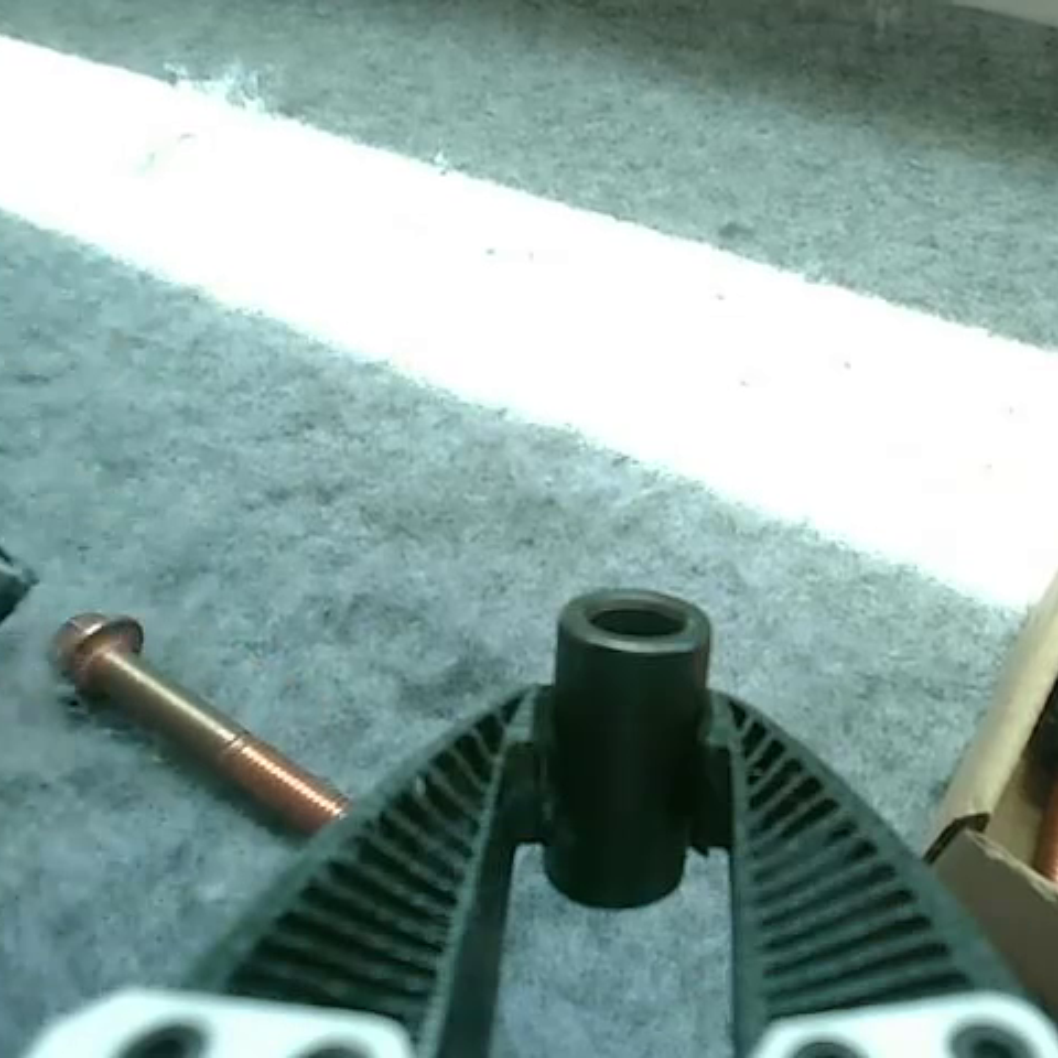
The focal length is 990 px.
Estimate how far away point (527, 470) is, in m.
0.250
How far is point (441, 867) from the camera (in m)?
0.097
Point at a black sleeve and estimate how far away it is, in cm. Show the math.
Position in the image: (633, 664)
Endpoints: (605, 909), (642, 589)
Size in the image = √((642 - 605)² + (909 - 589)²) = 322 px
True size ≈ 4.1 cm
Depth = focal length · true size / size in the image = 990 · 4.1 / 322 = 12.6 cm
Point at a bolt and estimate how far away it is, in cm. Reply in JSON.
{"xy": [201, 715], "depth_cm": 20.2}
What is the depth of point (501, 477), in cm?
24.9
